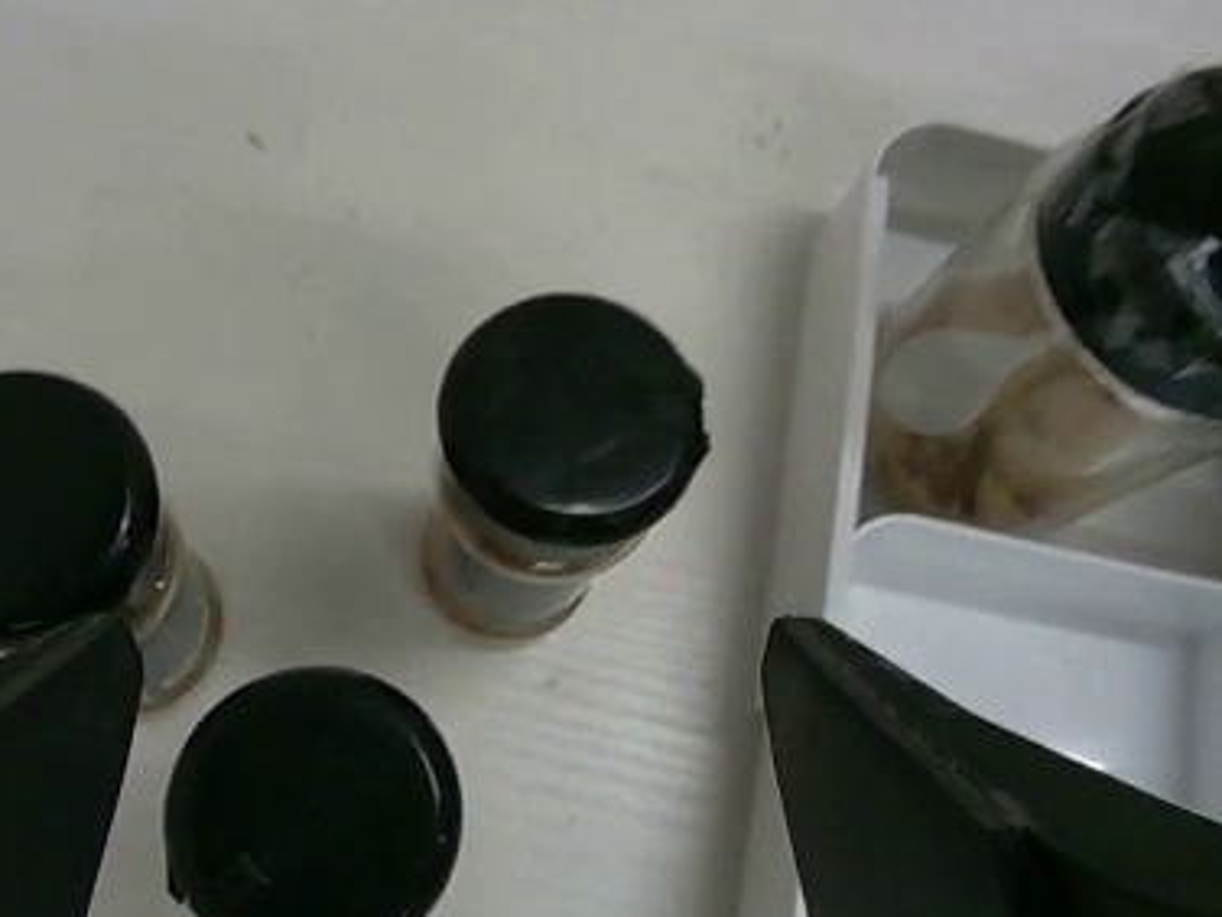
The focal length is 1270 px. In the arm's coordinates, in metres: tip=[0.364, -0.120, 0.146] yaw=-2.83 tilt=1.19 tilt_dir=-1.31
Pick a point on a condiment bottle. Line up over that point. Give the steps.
Condiment bottle: at (1207, 258)
Where the gripper would land: (424, 691)
Offset right in the picture ~ 0.123 m
Offset up in the picture ~ 0.068 m
Picture right, in the arm's axes = (cos(yaw), sin(yaw)) = (cos(-2.83), sin(-2.83)) = (-0.952, -0.307)
Picture up, in the arm's axes = (-sin(yaw), cos(yaw)) = (0.307, -0.952)
Move = offset right * picture right + offset up * picture up = 0.123 * (-0.952, -0.307) + 0.068 * (0.307, -0.952) = (-0.096, -0.102) m
New position = tip + move = (0.364, -0.120) + (-0.096, -0.102) = (0.268, -0.222) m
Distance to move = sqrt((-0.096)**2 + (-0.102)**2) = 0.140 m
Lined up before moving (within 0.02 m)? 0.140 >= 0.02, so no
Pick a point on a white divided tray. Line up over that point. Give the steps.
White divided tray: at (1155, 648)
Where the gripper would land: (424, 691)
Offset right in the picture ~ 0.179 m
Offset up in the picture ~ 0.027 m
Picture right, in the arm's axes = (cos(yaw), sin(yaw)) = (cos(-2.83), sin(-2.83)) = (-0.952, -0.307)
Picture up, in the arm's axes = (-sin(yaw), cos(yaw)) = (0.307, -0.952)
Move = offset right * picture right + offset up * picture up = 0.179 * (-0.952, -0.307) + 0.027 * (0.307, -0.952) = (-0.162, -0.081) m
New position = tip + move = (0.364, -0.120) + (-0.162, -0.081) = (0.202, -0.201) m
Distance to move = sqrt((-0.162)**2 + (-0.081)**2) = 0.181 m
Lined up before moving (within 0.02 m)? 0.181 >= 0.02, so no
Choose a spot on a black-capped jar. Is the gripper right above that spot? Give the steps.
Black-capped jar: at (570, 408)
Where the gripper would land: (424, 691)
Offset right in the picture ~ 0.021 m
Offset up in the picture ~ 0.043 m
Picture right, in the arm's axes = (cos(yaw), sin(yaw)) = (cos(-2.83), sin(-2.83)) = (-0.952, -0.307)
Picture up, in the arm's axes = (-sin(yaw), cos(yaw)) = (0.307, -0.952)
Move = offset right * picture right + offset up * picture up = 0.021 * (-0.952, -0.307) + 0.043 * (0.307, -0.952) = (-0.007, -0.047) m
New position = tip + move = (0.364, -0.120) + (-0.007, -0.047) = (0.357, -0.167) m
Distance to move = sqrt((-0.007)**2 + (-0.047)**2) = 0.048 m
Lined up (within 0.02 m)? 0.048 >= 0.02, so no
